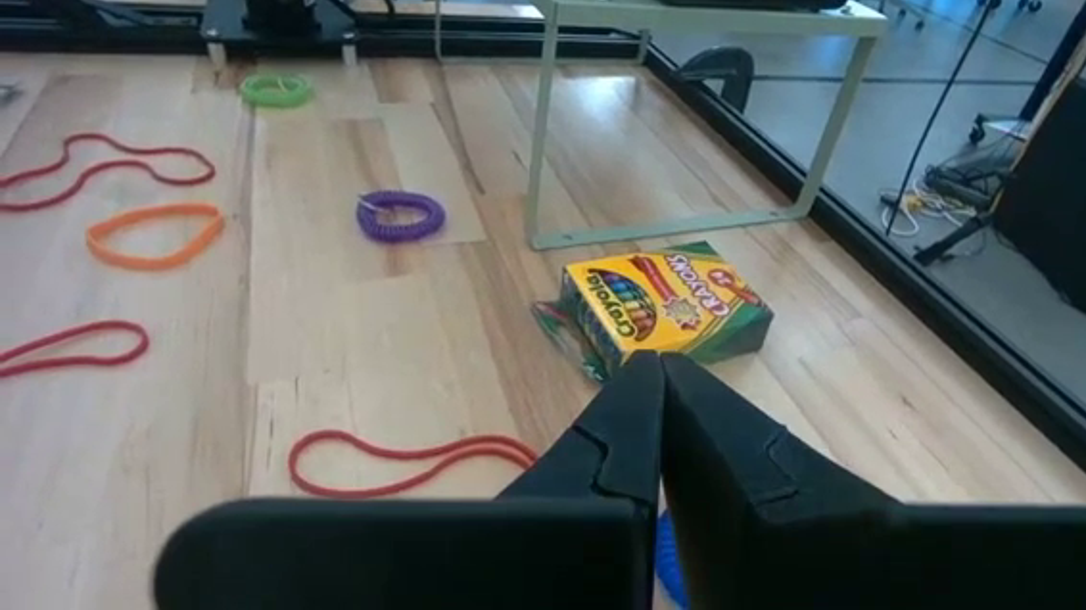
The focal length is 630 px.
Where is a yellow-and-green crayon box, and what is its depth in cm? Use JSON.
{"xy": [666, 300], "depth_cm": 33.7}
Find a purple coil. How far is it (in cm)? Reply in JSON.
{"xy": [380, 200], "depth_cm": 40.4}
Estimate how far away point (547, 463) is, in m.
0.07
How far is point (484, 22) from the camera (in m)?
0.66
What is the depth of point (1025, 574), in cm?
3.5
